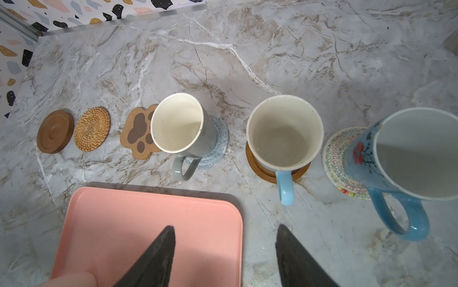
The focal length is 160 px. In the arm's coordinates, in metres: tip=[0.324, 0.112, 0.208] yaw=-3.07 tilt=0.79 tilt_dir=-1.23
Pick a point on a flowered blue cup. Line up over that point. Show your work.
Flowered blue cup: at (401, 157)
Where the gripper would land: (253, 207)
Offset right in the image ≈ 0.197 m
Offset up in the image ≈ 0.062 m
Image right, in the arm's axes = (cos(yaw), sin(yaw)) = (cos(-3.07), sin(-3.07)) = (-0.997, -0.072)
Image up, in the arm's axes = (-sin(yaw), cos(yaw)) = (0.072, -0.997)
Move = offset right × image right + offset up × image up = 0.197 × (-0.997, -0.072) + 0.062 × (0.072, -0.997) = (-0.192, -0.076) m
New position = tip + move = (0.324, 0.112) + (-0.192, -0.076) = (0.132, 0.036) m
Length of the move = √((-0.192)² + (-0.076)²) = 0.206 m
Lined up to begin with (within 0.02 m)? 0.206 ≥ 0.02, so no
